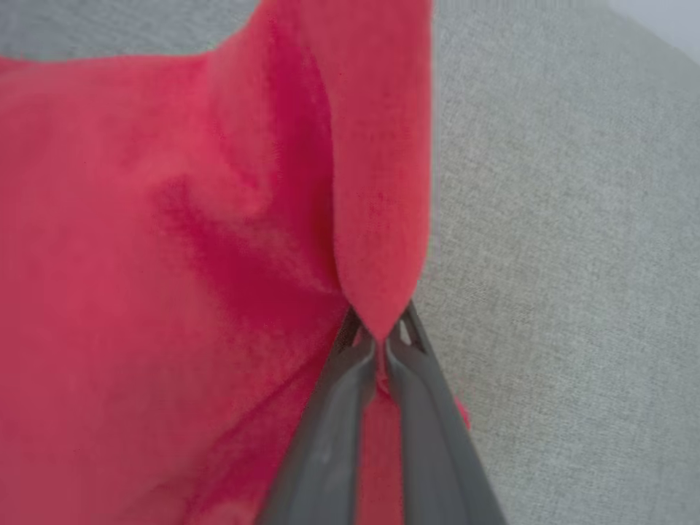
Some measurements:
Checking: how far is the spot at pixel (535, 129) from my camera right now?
~17.6 centimetres.
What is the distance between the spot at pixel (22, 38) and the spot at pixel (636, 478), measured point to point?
~32.6 centimetres.
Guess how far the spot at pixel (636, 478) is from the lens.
~15.0 centimetres.
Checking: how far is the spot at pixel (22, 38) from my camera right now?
~14.7 centimetres.
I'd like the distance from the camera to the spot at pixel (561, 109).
~18.3 centimetres.
